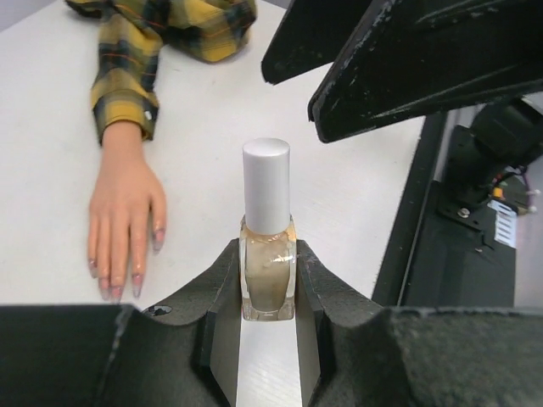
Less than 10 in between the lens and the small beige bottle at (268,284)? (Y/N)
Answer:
Y
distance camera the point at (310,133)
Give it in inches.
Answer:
Around 20.3 in.
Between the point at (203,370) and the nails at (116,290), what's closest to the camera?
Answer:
The point at (203,370) is closest.
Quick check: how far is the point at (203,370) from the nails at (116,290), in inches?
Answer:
Looks like 13.3 in.
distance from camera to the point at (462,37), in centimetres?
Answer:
It's roughly 8.5 cm from the lens.
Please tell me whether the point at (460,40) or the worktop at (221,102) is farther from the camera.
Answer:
It would be the worktop at (221,102).
